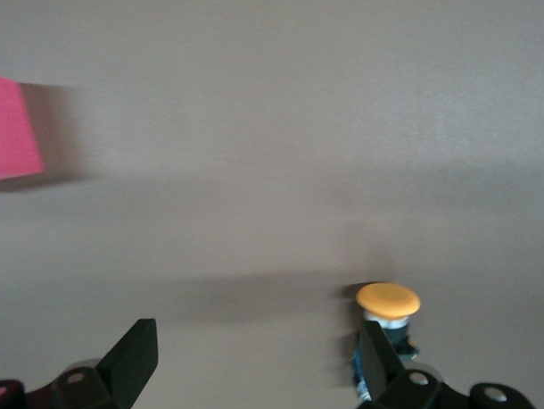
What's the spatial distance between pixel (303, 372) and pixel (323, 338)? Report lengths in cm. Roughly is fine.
3 centimetres

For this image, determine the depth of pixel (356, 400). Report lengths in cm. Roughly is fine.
26 centimetres

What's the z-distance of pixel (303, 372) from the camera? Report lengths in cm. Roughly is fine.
25 centimetres

